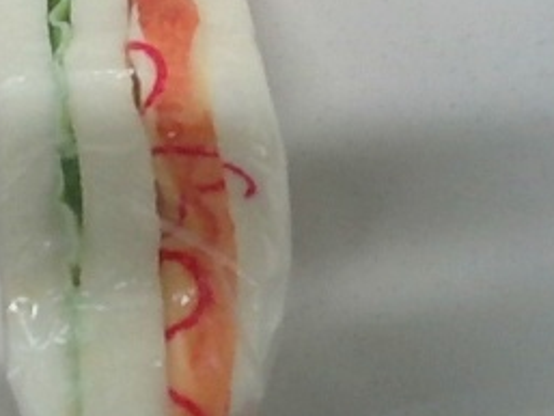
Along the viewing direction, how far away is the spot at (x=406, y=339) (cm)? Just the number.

23.0

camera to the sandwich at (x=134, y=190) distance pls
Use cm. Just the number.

14.3

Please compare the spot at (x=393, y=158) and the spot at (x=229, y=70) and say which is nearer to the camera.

spot at (x=229, y=70)

